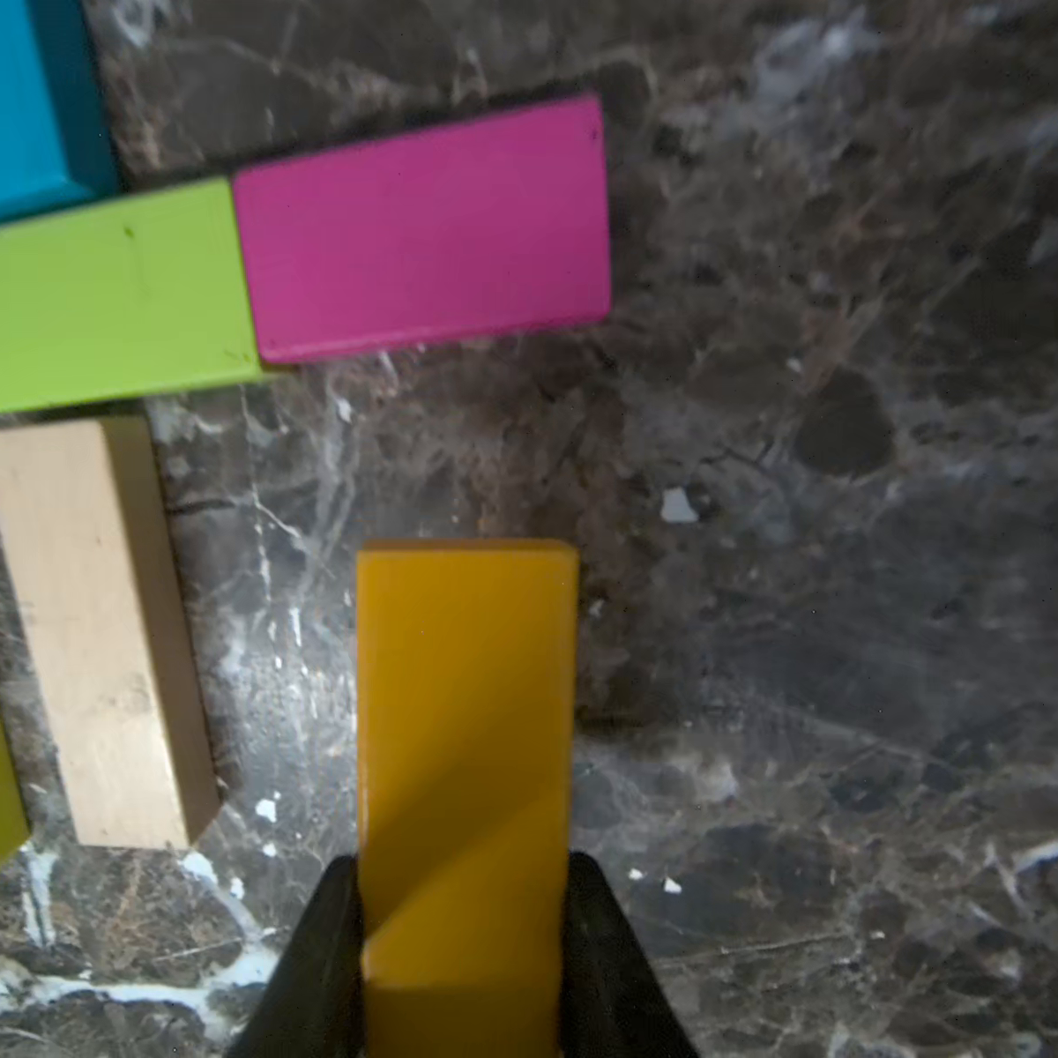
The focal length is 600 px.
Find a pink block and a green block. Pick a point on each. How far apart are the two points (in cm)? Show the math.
Pink block: at (440, 233), depth ≈ 9.6 cm
Green block: at (100, 299), depth ≈ 10.7 cm
Difference in the image plane ≈ 6.2 cm
Depth difference = 10.7 - 9.6 = 1.1 cm
Straight-line distance = √(difference in the image plane² + depth difference²) = √(6.2² + 1.1²) = 6.3 cm
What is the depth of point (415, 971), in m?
0.079
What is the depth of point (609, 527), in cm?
11.6
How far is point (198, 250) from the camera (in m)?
0.103
